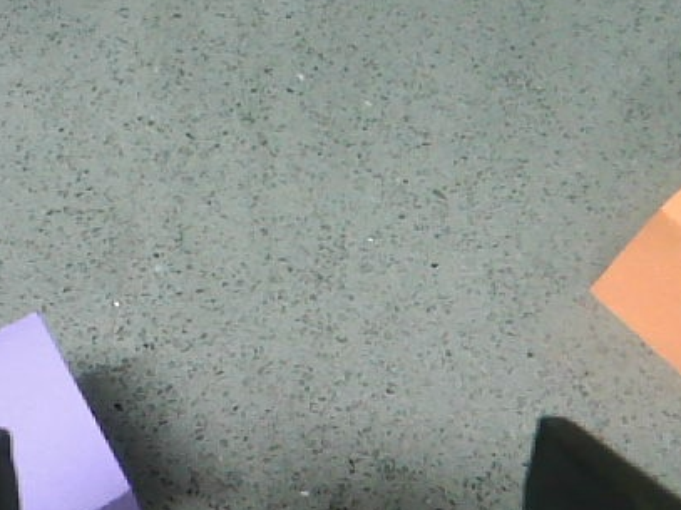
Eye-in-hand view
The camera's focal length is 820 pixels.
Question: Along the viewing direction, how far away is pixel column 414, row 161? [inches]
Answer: 13.7 inches.

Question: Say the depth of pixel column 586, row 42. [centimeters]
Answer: Roughly 39.1 centimeters.

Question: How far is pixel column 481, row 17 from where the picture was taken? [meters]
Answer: Close to 0.391 meters.

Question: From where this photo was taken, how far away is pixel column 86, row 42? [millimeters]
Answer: I'd estimate 356 millimeters.

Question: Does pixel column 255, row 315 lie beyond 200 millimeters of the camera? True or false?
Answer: True.

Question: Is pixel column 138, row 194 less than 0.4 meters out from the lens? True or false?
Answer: True.

